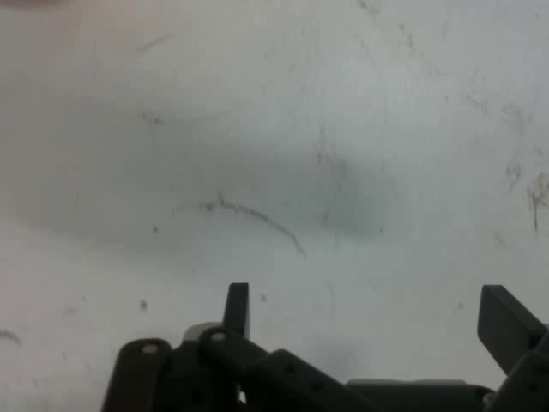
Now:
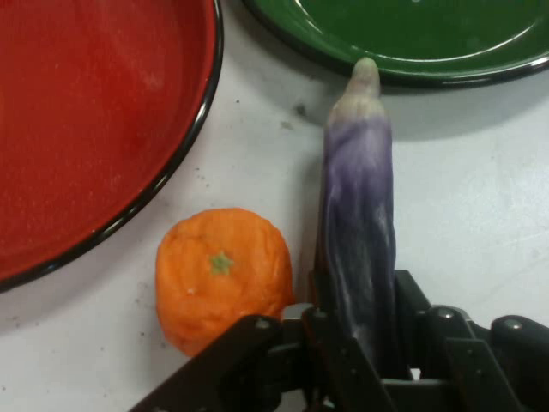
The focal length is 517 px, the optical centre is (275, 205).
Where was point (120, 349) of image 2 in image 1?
out of view
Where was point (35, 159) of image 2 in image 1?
out of view
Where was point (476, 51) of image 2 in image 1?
out of view
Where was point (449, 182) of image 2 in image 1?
out of view
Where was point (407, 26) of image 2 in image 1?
out of view
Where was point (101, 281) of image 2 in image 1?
out of view
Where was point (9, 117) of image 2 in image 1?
out of view
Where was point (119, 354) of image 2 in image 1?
out of view
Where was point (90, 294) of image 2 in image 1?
out of view
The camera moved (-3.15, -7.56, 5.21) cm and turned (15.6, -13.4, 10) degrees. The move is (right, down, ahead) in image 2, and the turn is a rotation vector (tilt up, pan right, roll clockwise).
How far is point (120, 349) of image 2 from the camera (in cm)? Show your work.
Match in image 1: out of view, so can't triangulate
Depth ≈ 22.9 cm
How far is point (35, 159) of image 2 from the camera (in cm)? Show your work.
Match in image 1: out of view, so can't triangulate
Depth ≈ 26.5 cm
